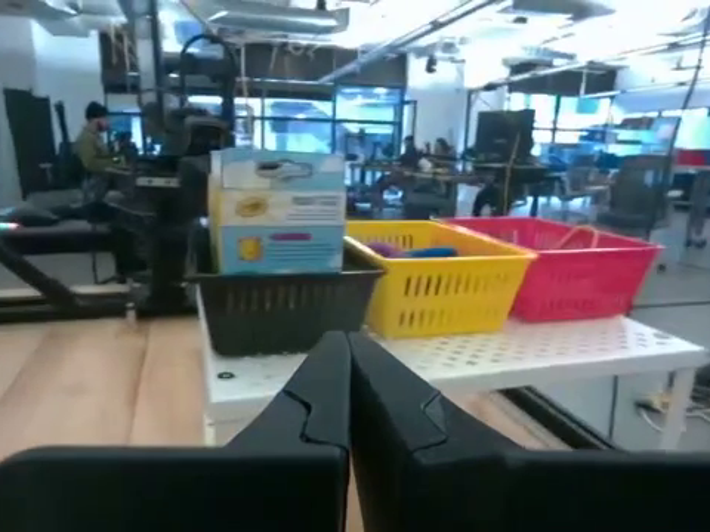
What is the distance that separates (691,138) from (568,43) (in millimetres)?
1550

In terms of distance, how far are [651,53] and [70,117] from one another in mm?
6013

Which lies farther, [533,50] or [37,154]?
[533,50]

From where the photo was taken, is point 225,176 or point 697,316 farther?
point 697,316

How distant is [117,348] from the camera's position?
1.955ft

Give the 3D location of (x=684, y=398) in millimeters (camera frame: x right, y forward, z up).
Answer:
(222, 348, -90)

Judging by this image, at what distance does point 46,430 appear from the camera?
16.28 inches

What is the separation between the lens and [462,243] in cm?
40.4

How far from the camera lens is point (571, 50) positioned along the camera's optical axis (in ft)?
17.669

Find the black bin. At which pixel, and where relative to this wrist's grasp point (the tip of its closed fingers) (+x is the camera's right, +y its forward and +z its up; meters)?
[280,309], offset (-0.041, 0.157, -0.005)

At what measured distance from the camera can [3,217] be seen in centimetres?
105.7

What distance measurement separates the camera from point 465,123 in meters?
5.494

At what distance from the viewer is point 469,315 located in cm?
32.9

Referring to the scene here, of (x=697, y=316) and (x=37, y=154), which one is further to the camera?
(x=37, y=154)

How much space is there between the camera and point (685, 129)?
16.726 ft

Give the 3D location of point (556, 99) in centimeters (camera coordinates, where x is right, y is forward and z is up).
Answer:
(211.5, 531.2, 175.9)

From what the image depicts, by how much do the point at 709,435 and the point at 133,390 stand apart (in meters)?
2.414

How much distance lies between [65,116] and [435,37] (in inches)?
157.22
